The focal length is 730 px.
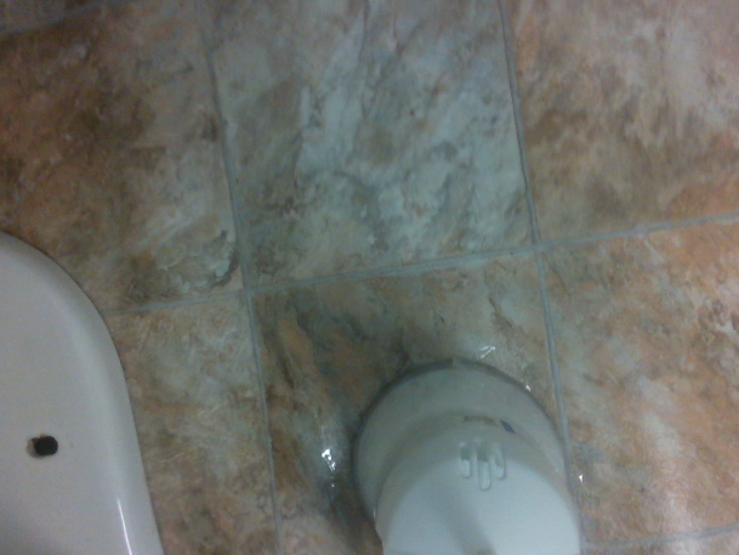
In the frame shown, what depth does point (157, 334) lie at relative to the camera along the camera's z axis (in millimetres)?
499

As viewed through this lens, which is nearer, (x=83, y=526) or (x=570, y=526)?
(x=570, y=526)

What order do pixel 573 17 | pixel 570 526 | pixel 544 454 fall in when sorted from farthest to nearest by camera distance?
1. pixel 573 17
2. pixel 544 454
3. pixel 570 526

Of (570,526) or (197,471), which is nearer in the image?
(570,526)

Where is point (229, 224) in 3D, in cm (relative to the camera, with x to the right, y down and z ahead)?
(-9.4, -3.6, 49.4)

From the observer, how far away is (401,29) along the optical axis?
479 millimetres

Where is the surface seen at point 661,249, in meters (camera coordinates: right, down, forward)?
(0.188, -0.018, 0.475)

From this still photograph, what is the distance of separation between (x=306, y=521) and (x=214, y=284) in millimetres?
170

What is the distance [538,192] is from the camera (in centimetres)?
48.0

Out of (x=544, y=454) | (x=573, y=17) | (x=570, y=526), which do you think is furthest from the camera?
(x=573, y=17)

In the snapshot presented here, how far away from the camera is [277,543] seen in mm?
496

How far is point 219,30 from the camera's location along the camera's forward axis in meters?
0.49

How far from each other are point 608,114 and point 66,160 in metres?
0.36

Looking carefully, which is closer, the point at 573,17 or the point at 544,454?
the point at 544,454

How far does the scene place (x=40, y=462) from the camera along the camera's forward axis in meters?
0.48

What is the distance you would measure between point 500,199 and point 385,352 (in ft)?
0.41

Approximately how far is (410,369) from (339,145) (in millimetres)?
157

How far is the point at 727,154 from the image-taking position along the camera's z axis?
47.1 cm

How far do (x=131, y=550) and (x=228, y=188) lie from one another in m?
0.24

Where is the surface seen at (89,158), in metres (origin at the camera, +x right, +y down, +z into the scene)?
(-0.187, -0.080, 0.498)

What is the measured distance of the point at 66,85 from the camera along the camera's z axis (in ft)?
1.62

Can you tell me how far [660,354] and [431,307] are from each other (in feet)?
0.49

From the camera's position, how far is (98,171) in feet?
1.63
